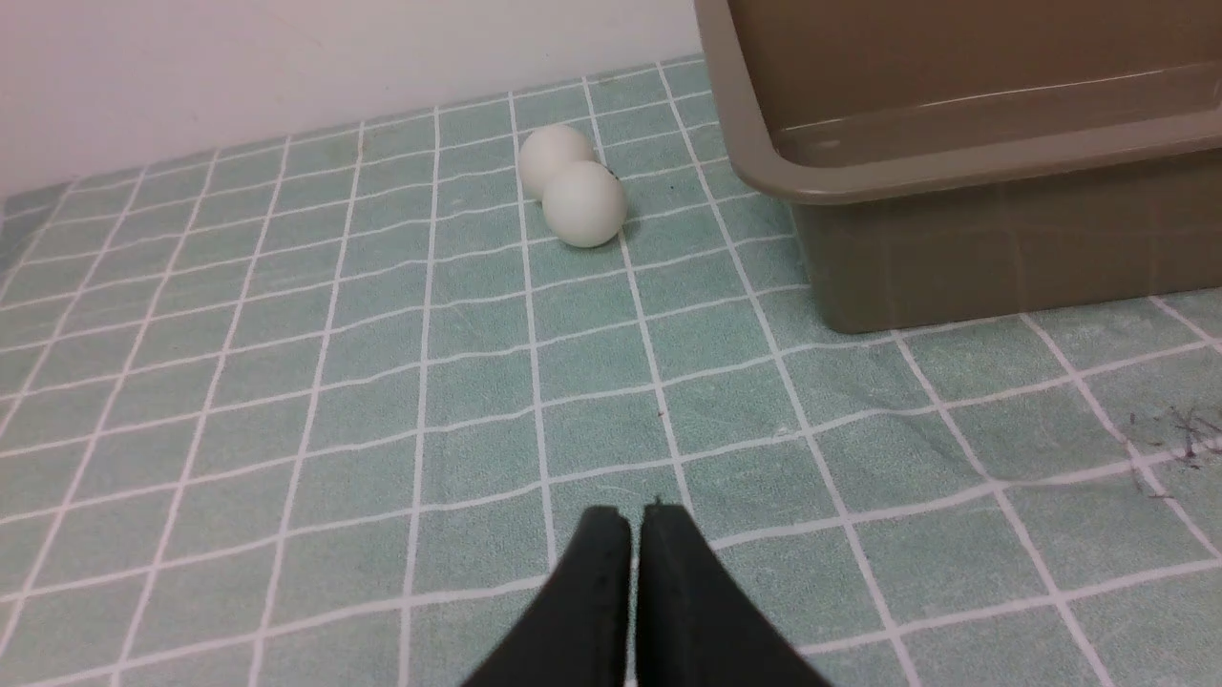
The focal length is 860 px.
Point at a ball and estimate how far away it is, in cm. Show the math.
Location: (583, 197)
Endpoints: (555, 176), (615, 235)
Size in pixels = √((615 − 555)² + (235 − 176)²) = 84 px
Real size ≈ 3.8 cm
Distance from the camera = focal length × real size / size in pixels = 860 × 3.8 / 84 = 38.9 cm
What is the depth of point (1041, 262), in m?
0.305
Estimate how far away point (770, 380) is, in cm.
32.5
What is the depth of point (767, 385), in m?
0.323
